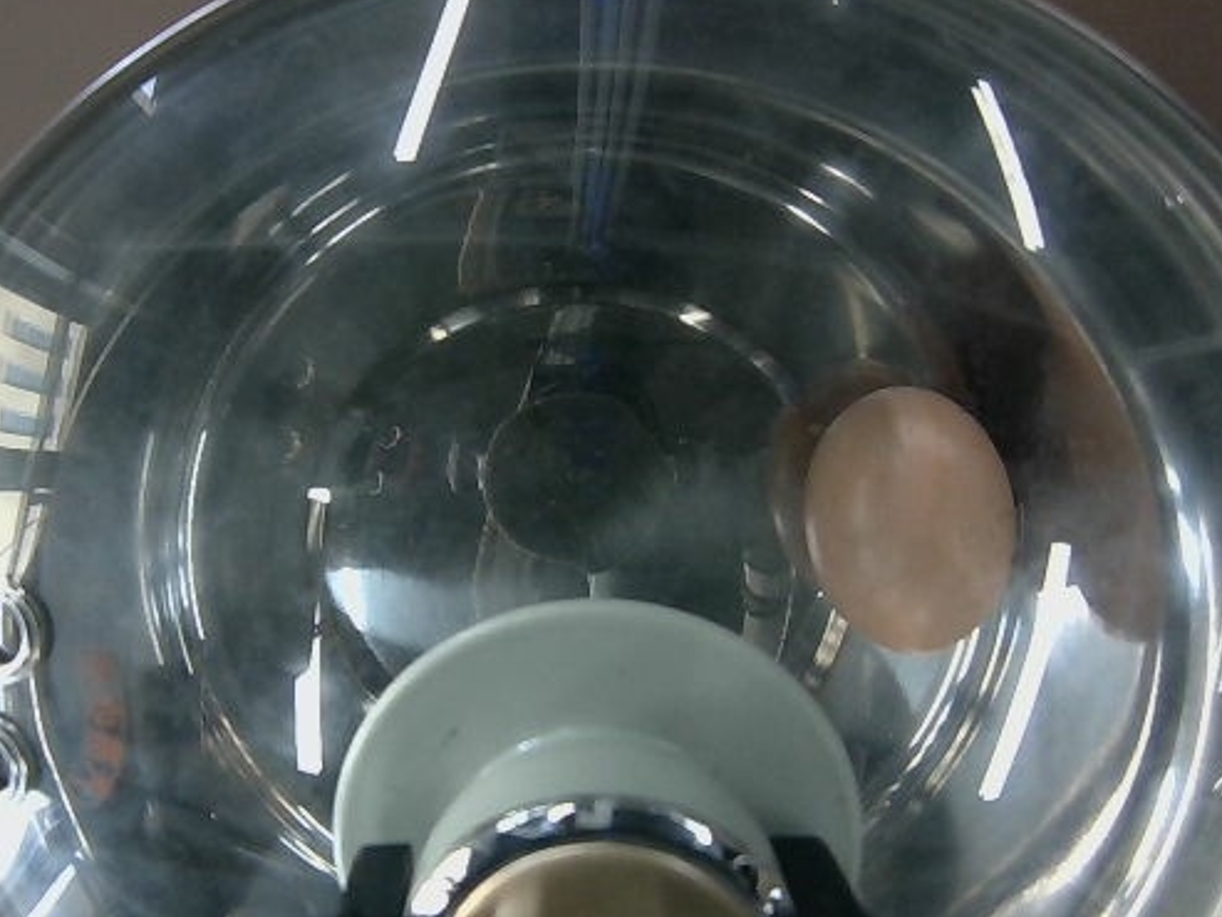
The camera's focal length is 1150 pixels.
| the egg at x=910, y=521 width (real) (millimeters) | 43 |
